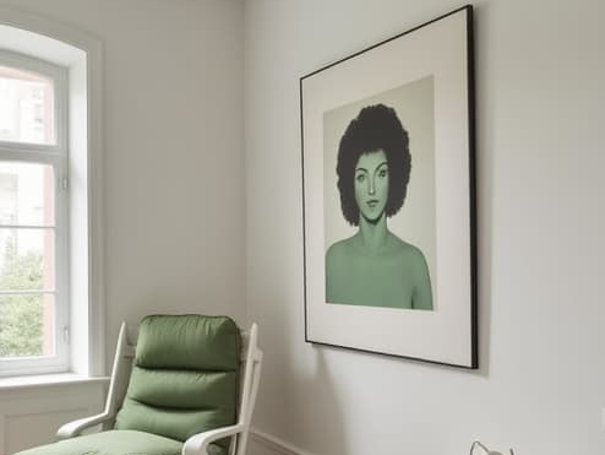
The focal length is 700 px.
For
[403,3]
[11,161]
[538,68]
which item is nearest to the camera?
[538,68]

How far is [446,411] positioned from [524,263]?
0.67m

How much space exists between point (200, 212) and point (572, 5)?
88.6 inches

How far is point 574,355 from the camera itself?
2248 millimetres

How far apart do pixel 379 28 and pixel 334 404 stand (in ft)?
5.61

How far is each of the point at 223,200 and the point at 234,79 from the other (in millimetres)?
711

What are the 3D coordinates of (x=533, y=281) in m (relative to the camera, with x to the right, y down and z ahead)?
(0.76, 0.18, 2.40)

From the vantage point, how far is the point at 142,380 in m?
3.38

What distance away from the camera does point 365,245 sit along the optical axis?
3.10 metres

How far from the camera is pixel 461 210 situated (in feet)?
8.68

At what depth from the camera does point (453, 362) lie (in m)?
2.64

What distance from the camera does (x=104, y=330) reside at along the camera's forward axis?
3598 millimetres

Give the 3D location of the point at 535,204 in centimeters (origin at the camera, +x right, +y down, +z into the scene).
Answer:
(76, -7, 240)

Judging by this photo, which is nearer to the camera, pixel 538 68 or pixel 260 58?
pixel 538 68

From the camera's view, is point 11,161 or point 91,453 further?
point 11,161

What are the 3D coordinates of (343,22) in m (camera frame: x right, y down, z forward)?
(0.18, -0.93, 3.33)

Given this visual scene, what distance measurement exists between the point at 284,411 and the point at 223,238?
3.41 ft

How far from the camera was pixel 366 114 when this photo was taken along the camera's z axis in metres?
3.11

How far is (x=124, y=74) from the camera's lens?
378 cm

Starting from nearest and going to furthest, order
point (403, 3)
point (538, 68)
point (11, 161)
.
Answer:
point (538, 68) < point (403, 3) < point (11, 161)

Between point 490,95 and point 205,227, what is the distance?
190cm

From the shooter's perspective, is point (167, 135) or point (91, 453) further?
point (167, 135)

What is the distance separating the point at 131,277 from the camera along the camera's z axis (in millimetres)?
3719
